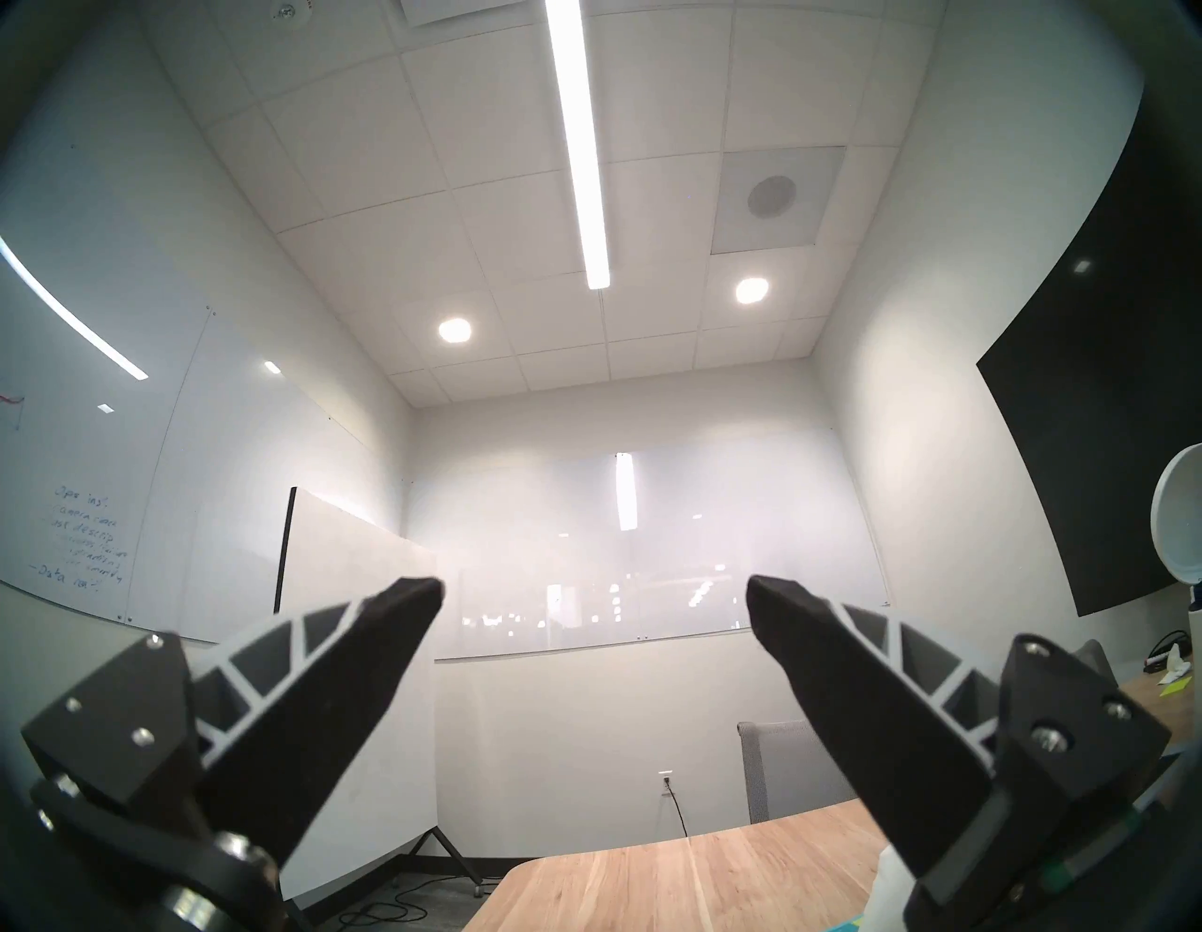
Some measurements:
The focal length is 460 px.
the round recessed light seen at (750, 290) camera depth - 270 centimeters
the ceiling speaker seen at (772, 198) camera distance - 213 centimeters
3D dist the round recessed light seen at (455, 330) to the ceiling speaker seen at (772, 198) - 192 centimeters
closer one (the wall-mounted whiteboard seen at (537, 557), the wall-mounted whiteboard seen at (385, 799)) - the wall-mounted whiteboard seen at (385, 799)
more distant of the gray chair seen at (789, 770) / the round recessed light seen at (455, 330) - the round recessed light
